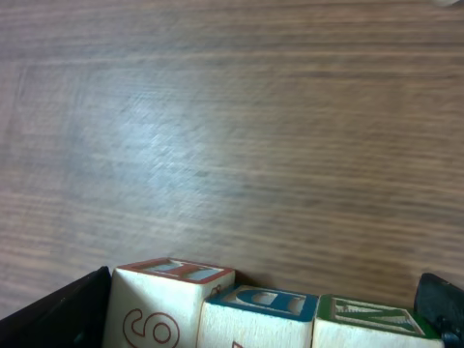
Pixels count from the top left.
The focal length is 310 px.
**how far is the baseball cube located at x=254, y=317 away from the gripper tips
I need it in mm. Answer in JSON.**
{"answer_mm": 17}

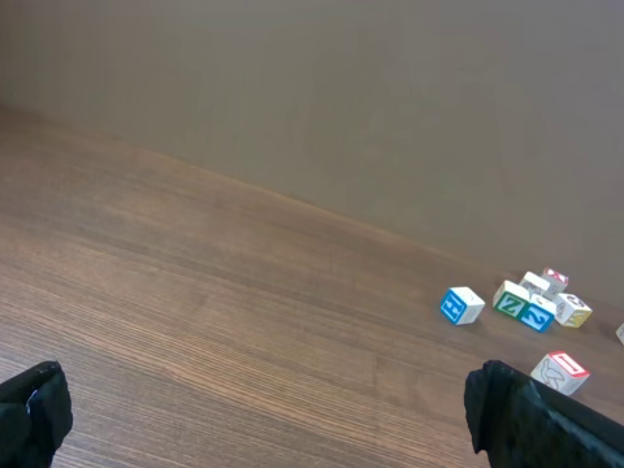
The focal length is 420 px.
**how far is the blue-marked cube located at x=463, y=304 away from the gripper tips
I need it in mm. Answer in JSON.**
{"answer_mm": 421}

